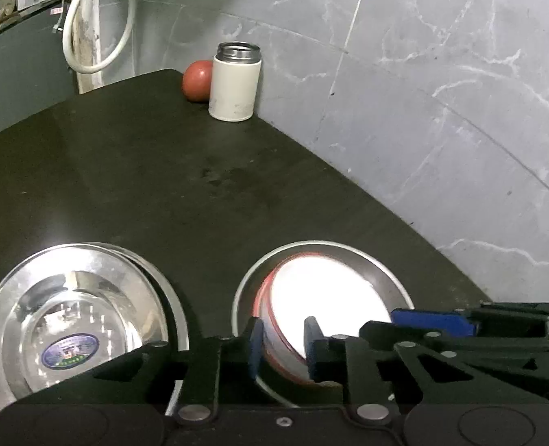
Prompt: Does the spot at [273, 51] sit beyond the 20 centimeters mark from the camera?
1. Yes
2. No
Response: 1.

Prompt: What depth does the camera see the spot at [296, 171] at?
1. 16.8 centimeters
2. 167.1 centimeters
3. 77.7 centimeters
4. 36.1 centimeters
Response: 4.

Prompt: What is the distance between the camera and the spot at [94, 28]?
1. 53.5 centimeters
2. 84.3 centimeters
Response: 1.

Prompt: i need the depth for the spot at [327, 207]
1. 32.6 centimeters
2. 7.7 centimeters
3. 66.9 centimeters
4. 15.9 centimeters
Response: 1.

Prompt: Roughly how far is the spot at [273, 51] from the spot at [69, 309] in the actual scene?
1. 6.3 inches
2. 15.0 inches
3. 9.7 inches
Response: 2.

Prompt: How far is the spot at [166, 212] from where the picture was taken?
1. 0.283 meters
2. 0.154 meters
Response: 1.

